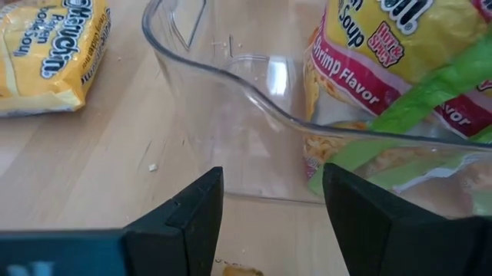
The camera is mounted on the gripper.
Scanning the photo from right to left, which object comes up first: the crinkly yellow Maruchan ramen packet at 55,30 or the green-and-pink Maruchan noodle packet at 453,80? the green-and-pink Maruchan noodle packet
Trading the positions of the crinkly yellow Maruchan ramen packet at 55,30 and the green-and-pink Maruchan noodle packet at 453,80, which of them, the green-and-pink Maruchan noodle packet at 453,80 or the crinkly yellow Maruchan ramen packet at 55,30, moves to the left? the green-and-pink Maruchan noodle packet
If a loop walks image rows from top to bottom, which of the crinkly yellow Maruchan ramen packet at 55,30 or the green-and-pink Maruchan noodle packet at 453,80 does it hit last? the green-and-pink Maruchan noodle packet
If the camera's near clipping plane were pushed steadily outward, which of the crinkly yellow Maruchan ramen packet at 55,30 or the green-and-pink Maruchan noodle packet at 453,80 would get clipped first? the green-and-pink Maruchan noodle packet
